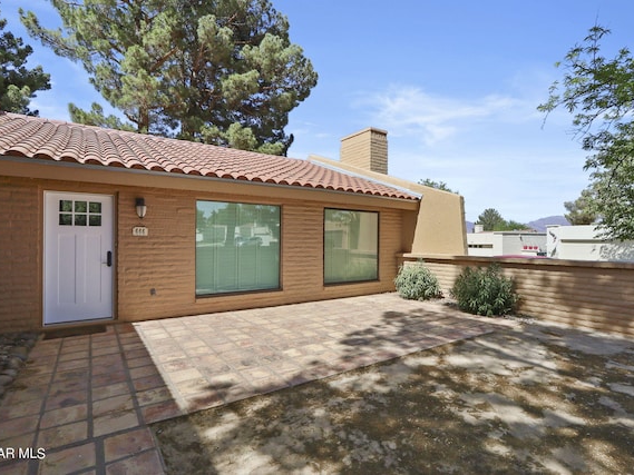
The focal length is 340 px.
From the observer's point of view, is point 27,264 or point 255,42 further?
point 255,42

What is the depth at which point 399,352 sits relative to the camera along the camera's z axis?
5001 millimetres

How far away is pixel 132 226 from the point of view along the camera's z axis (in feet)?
21.7

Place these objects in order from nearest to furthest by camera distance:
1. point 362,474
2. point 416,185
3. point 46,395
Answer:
point 362,474
point 46,395
point 416,185

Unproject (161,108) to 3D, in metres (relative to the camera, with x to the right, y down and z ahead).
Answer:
(-7.88, -6.54, 17.13)

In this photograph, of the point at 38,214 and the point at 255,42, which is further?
the point at 255,42

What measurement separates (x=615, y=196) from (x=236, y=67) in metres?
20.7

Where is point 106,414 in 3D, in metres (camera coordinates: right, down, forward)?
(-1.98, 1.67, 3.20)

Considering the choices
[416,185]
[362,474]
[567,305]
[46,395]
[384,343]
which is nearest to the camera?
[362,474]

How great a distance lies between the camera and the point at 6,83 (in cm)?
1813

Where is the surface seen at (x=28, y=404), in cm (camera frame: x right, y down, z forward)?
(-286, 166, 339)

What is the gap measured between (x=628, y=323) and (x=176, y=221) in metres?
8.93

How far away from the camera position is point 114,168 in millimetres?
5955

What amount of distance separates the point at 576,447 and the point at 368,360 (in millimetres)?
2398

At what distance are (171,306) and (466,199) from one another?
832 cm

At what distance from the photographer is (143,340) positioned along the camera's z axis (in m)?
5.47

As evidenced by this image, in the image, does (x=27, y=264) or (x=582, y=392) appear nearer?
(x=582, y=392)

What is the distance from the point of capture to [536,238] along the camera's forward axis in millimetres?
37117

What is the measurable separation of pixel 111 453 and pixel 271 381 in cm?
171

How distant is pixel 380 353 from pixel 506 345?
7.14 feet

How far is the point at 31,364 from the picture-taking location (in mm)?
4443

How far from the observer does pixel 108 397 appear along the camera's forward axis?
11.6ft

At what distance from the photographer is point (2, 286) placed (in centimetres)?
557
